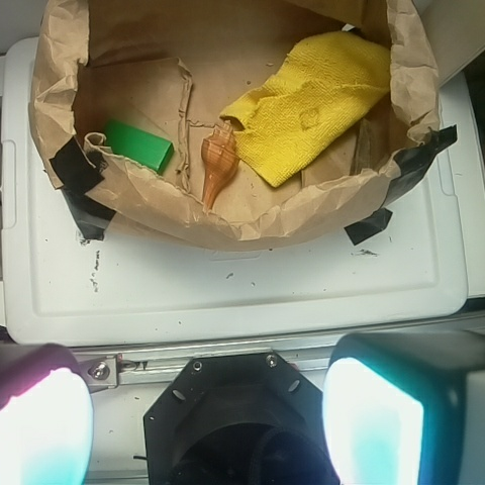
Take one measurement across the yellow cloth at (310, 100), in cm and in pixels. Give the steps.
Physical span ≈ 8.1 cm
Opposite edges: (280, 66), (341, 135)
Span in pixels = √((341 − 280)² + (135 − 66)²) = 92 px
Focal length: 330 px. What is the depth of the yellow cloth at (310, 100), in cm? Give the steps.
Depth = focal length × physical span / span in pixels = 330 × 8.1 / 92 = 29.1 cm
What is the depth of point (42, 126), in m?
0.189
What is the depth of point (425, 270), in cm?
29.5
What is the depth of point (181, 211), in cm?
16.9
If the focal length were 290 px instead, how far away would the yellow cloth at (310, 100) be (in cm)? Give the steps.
Depth = focal length × physical span / span in pixels = 290 × 8.1 / 92 = 25.5 cm
